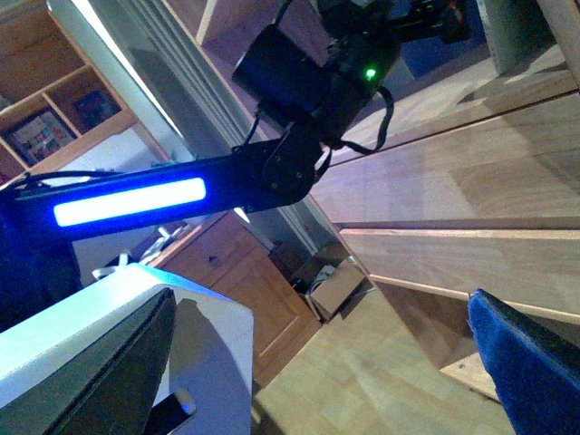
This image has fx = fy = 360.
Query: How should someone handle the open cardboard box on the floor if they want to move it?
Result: Support it from underneath with both hands so nothing falls out of the open top.
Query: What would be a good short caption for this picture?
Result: Black robot arm among wooden furniture
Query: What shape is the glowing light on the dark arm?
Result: It is a long, narrow rectangle, like a bar.
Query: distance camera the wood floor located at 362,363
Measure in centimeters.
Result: 141
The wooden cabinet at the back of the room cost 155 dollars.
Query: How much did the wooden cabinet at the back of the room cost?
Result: 155 dollars
